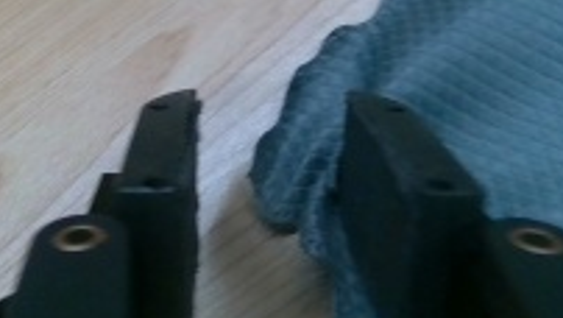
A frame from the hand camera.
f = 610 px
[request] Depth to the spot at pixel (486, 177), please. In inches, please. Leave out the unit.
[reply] 3.8
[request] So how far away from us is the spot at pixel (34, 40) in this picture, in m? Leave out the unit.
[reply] 0.135
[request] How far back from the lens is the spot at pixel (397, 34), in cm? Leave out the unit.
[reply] 10.3
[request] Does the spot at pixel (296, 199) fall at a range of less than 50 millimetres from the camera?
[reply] no
